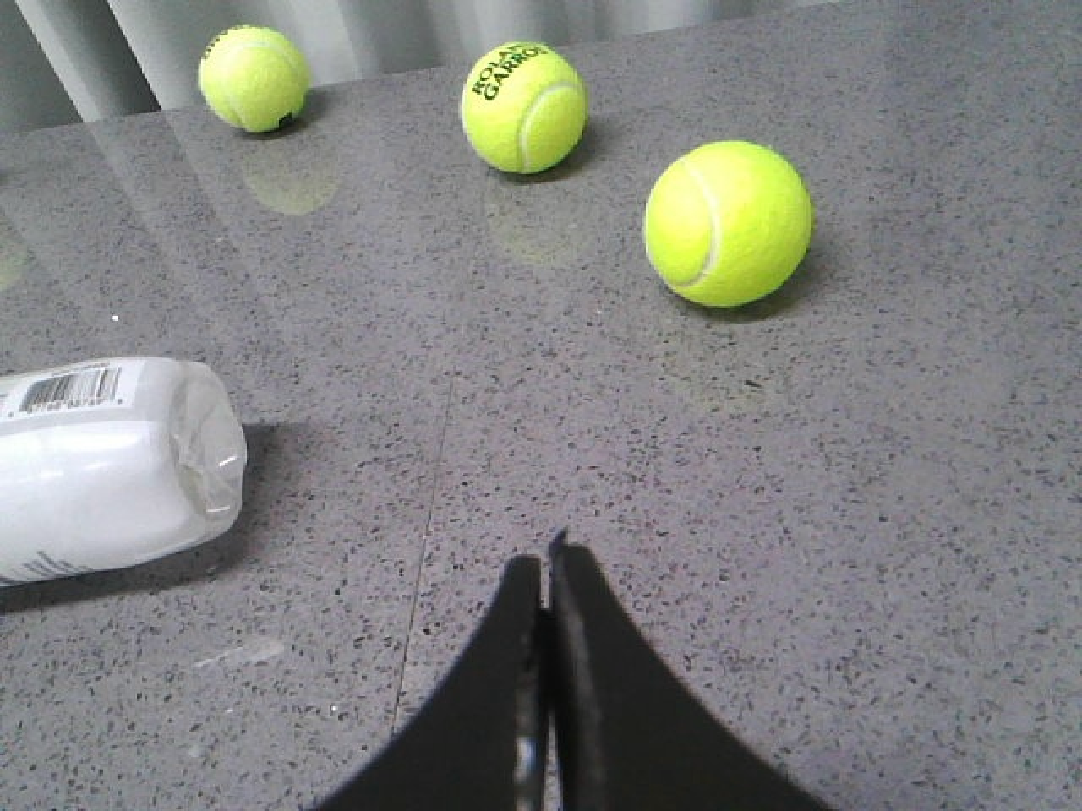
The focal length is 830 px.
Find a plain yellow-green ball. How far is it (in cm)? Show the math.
Location: (731, 215)
Opposite edges: (644, 223), (812, 223)
Size in pixels = 812 − 644 = 168 px
True size ≈ 6.6 cm
Distance from the camera = focal length × true size ÷ size in pixels = 830 × 6.6 ÷ 168 = 32.6 cm
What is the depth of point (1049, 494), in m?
0.268
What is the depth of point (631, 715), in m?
0.074
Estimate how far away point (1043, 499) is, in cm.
26.7
